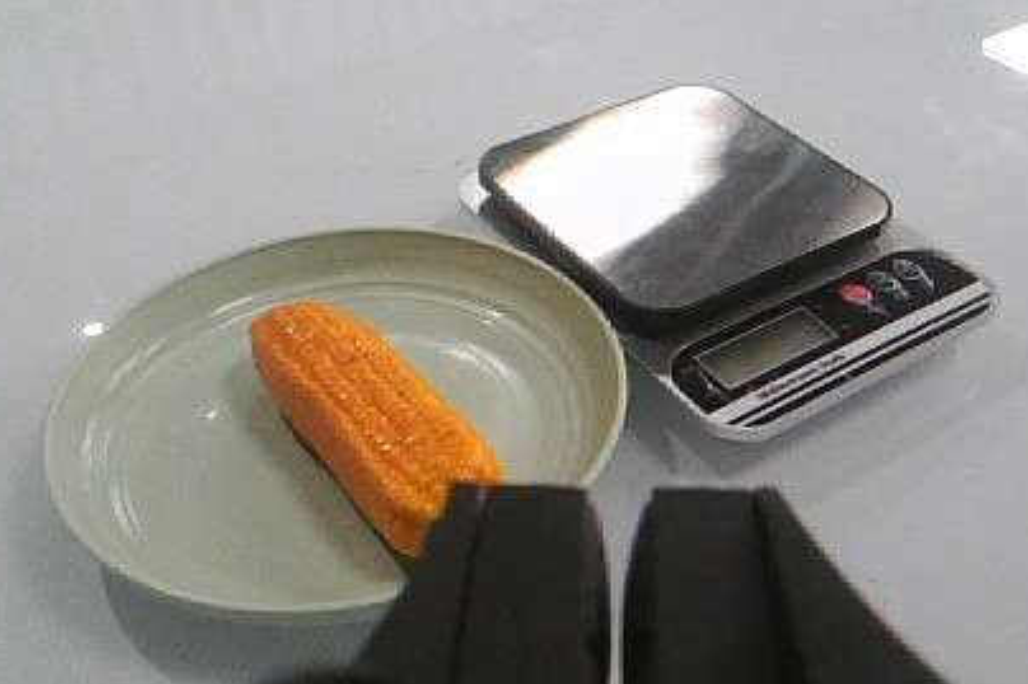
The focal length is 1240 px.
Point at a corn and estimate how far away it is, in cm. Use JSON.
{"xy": [360, 408], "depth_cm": 40.5}
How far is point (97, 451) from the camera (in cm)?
42.2
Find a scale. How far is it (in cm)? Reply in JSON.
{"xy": [751, 275], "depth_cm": 47.5}
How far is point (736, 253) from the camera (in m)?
0.49
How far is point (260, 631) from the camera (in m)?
0.39
